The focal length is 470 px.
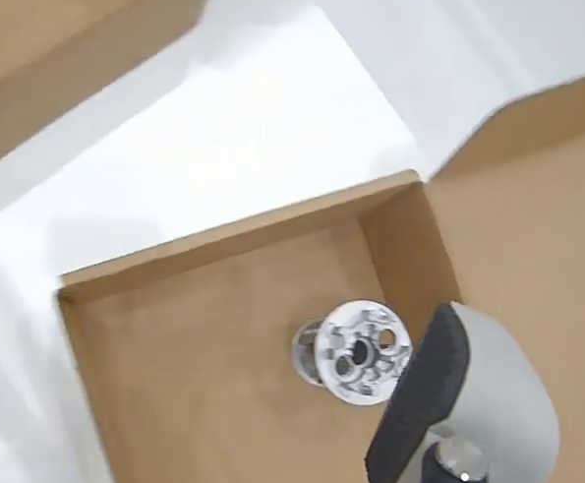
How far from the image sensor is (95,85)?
0.29 m

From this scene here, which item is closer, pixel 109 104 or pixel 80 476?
pixel 80 476

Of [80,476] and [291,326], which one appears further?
[291,326]

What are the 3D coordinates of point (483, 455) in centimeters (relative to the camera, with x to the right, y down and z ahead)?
(3.1, 3.6, 8.0)

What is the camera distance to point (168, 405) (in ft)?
0.92

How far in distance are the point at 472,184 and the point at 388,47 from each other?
0.83 meters

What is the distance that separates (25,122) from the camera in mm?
262

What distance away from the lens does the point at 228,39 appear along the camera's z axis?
343 millimetres

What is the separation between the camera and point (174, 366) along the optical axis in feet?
0.94

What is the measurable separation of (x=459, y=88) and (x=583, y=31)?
39.3 centimetres

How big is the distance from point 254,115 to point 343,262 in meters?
0.12

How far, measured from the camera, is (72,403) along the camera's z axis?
0.853 ft

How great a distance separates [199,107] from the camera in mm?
325

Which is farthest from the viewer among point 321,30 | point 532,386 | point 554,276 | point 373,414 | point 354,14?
point 354,14

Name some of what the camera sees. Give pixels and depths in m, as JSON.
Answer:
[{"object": "silver flanged hub", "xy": [352, 354], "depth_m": 0.268}]

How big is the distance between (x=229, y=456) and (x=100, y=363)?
0.10 meters

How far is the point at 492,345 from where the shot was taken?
9.2cm

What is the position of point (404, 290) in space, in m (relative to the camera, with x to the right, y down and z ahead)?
(0.071, 0.036, 0.322)
